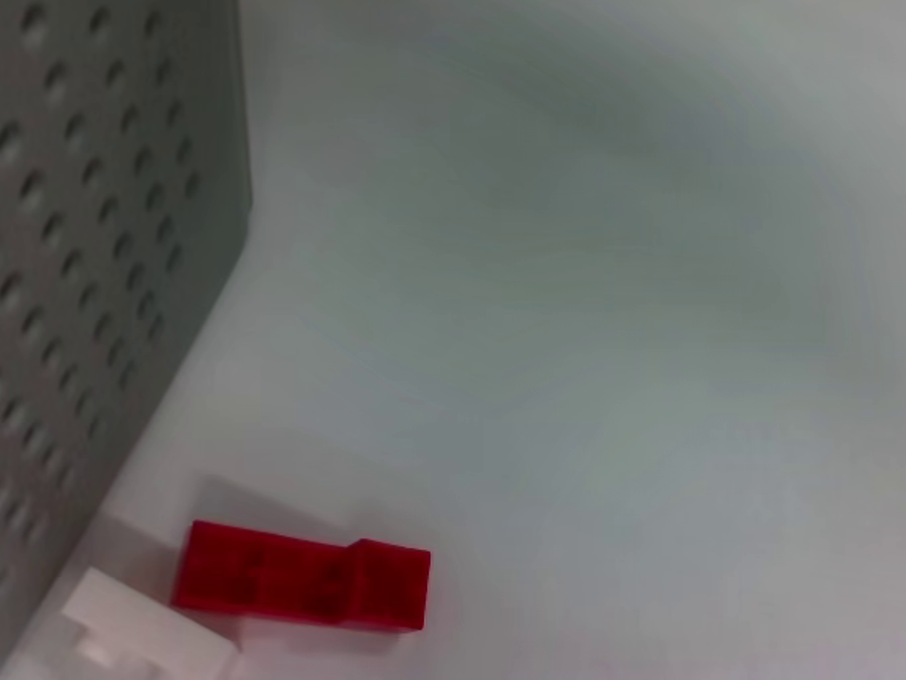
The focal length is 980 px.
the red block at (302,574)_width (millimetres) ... 15
